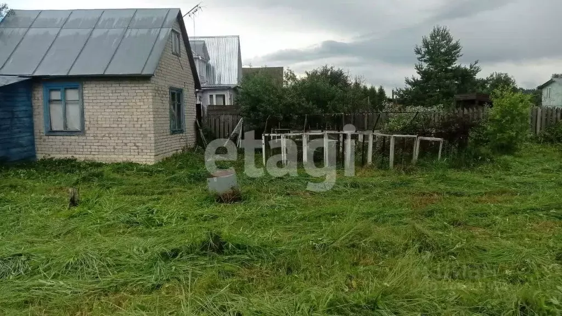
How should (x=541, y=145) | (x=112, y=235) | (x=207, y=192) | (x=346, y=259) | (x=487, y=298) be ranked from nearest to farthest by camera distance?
(x=487, y=298), (x=346, y=259), (x=112, y=235), (x=207, y=192), (x=541, y=145)

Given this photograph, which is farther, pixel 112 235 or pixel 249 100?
pixel 249 100

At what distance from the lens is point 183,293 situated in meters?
3.32

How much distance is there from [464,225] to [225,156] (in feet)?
28.2

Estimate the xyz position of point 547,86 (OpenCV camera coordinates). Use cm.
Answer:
(2355, -628, 3406)

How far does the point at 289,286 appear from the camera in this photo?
3453 mm

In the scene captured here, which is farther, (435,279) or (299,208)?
(299,208)

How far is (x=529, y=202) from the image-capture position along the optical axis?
6.00m

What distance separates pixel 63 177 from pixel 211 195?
4332 millimetres

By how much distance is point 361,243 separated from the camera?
14.4 feet

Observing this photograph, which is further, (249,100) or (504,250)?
(249,100)

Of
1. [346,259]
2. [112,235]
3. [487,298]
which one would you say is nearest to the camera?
[487,298]

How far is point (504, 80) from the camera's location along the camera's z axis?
36062 millimetres

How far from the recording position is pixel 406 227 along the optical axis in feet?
16.1

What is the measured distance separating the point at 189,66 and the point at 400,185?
29.6ft

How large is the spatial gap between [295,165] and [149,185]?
3.58 metres

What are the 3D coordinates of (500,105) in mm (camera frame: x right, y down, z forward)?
(6148, -1481, 10781)

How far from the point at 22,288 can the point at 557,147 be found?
608 inches

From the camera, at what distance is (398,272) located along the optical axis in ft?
11.9

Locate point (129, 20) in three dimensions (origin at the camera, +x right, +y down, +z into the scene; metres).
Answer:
(-4.62, -4.22, 11.79)

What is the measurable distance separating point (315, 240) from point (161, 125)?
25.8 feet

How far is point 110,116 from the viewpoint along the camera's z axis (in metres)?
10.5

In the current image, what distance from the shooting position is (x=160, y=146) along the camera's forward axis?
11.0m
